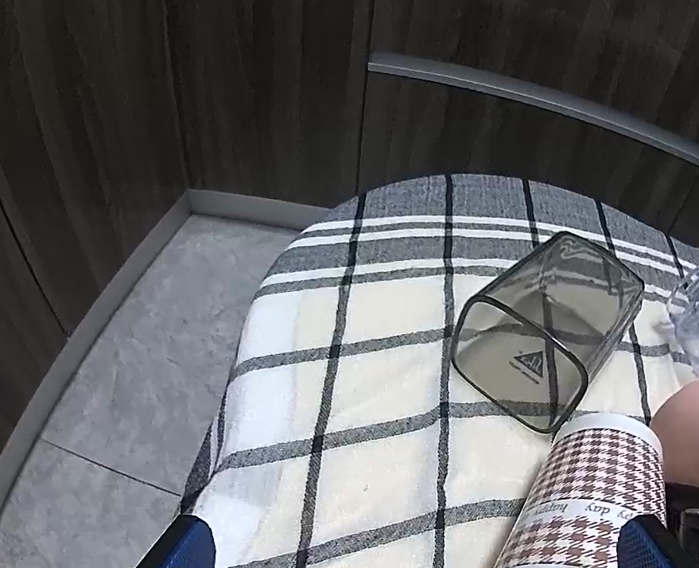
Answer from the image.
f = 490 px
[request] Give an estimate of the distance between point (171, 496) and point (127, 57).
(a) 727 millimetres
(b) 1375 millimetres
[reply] (a) 727 millimetres
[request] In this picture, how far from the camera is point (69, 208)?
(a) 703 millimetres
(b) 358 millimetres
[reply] (a) 703 millimetres
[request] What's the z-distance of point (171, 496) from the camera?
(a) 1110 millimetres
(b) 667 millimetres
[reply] (b) 667 millimetres
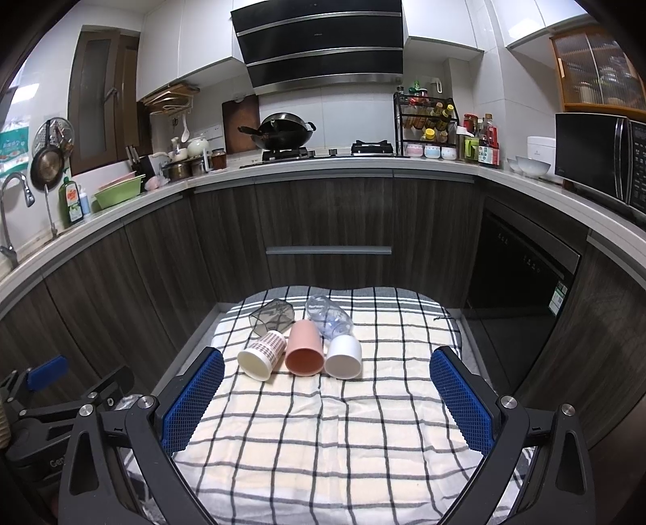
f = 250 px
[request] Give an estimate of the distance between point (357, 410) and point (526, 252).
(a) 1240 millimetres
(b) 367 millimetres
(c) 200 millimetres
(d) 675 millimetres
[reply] (d) 675 millimetres
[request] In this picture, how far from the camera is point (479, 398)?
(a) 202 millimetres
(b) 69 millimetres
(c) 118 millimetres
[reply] (b) 69 millimetres
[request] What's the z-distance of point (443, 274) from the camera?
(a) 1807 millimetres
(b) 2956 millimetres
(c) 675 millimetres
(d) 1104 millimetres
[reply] (d) 1104 millimetres
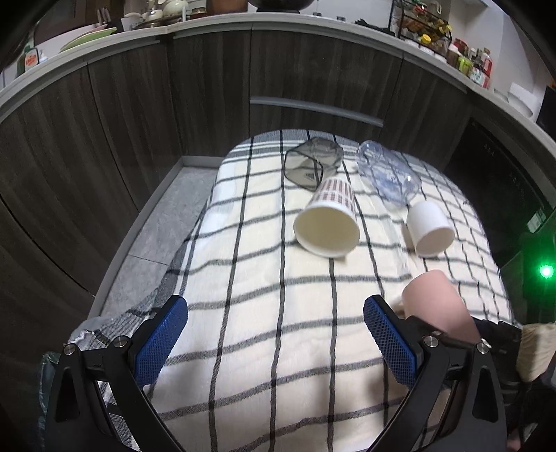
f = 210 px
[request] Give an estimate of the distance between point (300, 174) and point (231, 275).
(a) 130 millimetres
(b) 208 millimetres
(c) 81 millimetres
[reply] (b) 208 millimetres
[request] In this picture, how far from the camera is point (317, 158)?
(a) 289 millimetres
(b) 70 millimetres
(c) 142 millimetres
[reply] (a) 289 millimetres
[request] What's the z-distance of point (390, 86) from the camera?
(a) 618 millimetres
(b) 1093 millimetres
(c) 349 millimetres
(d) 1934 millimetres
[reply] (a) 618 millimetres
